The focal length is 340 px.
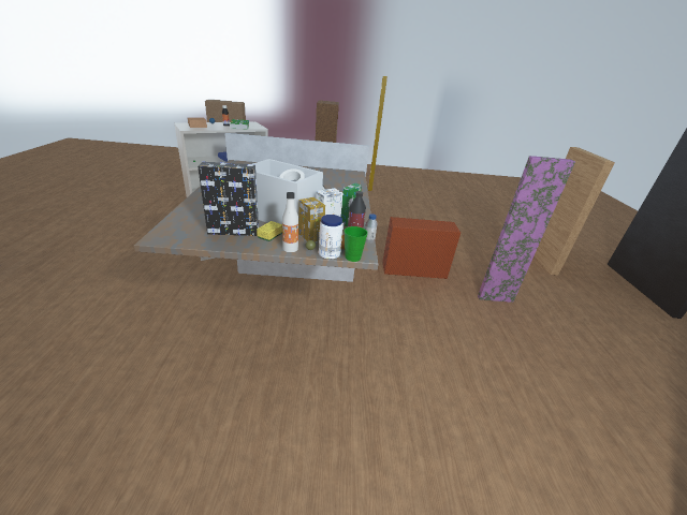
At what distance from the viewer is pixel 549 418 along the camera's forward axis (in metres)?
1.83

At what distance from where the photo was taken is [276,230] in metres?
1.39

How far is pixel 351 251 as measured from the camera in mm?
1262

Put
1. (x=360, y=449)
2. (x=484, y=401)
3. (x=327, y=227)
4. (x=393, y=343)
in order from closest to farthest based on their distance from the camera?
(x=327, y=227) → (x=360, y=449) → (x=484, y=401) → (x=393, y=343)

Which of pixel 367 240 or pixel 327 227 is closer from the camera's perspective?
pixel 327 227

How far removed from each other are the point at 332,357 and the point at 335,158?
4.263 ft

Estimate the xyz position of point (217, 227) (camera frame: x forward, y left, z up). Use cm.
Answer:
(136.4, 51.2, 12.0)

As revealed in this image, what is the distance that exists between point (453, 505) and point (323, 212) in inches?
53.52

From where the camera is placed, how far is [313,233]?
4.480 ft

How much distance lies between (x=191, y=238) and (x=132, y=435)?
1014 mm

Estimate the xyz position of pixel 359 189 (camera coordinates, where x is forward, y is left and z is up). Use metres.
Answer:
(1.517, -0.070, 0.308)

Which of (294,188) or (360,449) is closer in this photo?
(294,188)

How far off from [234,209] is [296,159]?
1053mm

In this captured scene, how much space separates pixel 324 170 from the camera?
225.2 centimetres

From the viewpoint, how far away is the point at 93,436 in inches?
61.26

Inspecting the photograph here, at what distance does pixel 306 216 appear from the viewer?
1.34 metres

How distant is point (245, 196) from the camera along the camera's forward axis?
4.281ft
